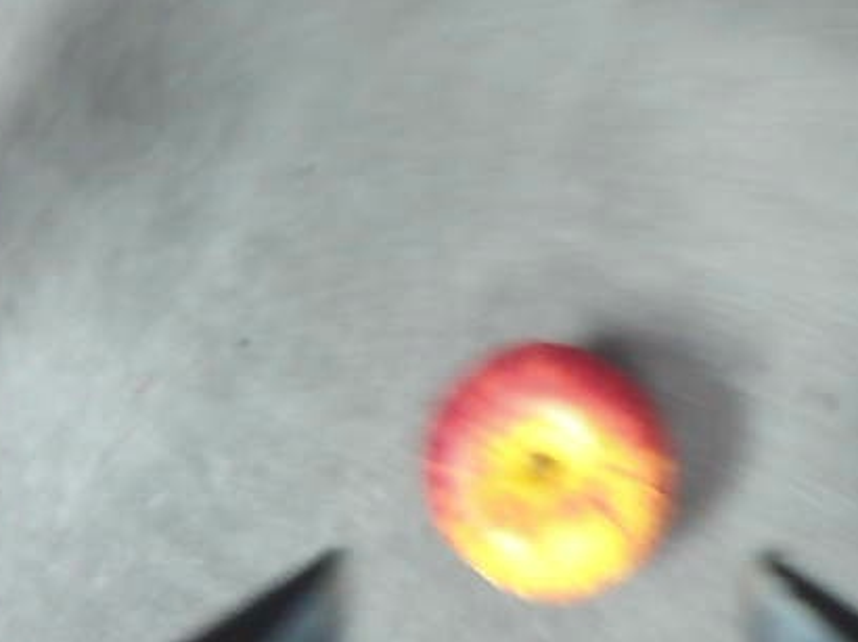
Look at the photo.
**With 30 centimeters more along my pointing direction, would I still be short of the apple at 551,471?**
nope

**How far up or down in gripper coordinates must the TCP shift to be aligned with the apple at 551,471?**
5.0 centimeters down

